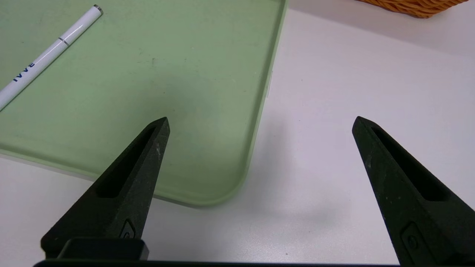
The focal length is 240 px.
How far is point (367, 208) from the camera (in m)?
0.206
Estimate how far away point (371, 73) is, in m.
0.250
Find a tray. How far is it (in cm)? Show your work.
Pixel: (167, 74)
Edge pixels: (7, 103), (264, 103)
Span in the image = 264 - 7 = 257 px
Actual span ~ 21.4 cm
Distance = focal length * actual span / span in the image = 240 * 21.4 / 257 = 20.0 cm
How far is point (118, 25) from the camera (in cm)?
23.1
